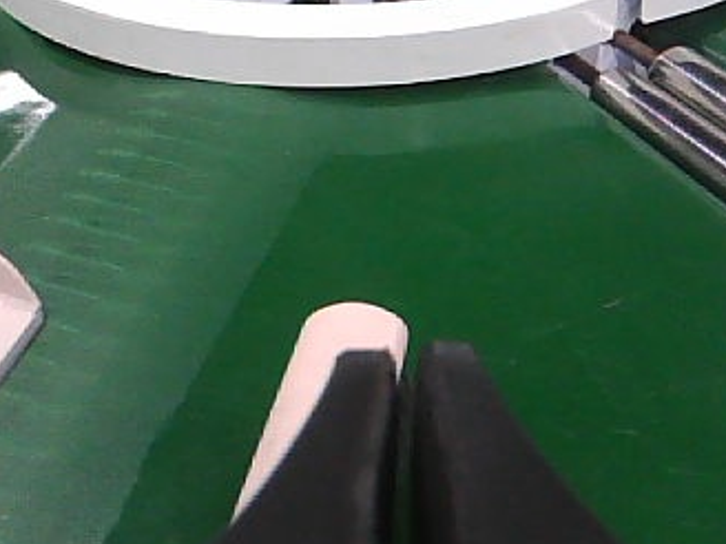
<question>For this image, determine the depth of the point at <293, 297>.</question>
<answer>Relative to the camera, the point at <293, 297> sits at a depth of 0.481 m.</answer>
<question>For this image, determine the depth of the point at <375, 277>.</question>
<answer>Relative to the camera, the point at <375, 277> sits at a depth of 0.488 m.</answer>
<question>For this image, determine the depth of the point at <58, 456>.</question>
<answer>Relative to the camera, the point at <58, 456> sits at a depth of 0.420 m.</answer>
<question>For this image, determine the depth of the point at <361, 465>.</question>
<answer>Relative to the camera, the point at <361, 465> sits at a depth of 0.096 m.</answer>
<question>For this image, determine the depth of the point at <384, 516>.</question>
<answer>Relative to the camera, the point at <384, 516> sits at a depth of 0.089 m.</answer>
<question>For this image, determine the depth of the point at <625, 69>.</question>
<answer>Relative to the camera, the point at <625, 69> sits at a depth of 0.630 m.</answer>
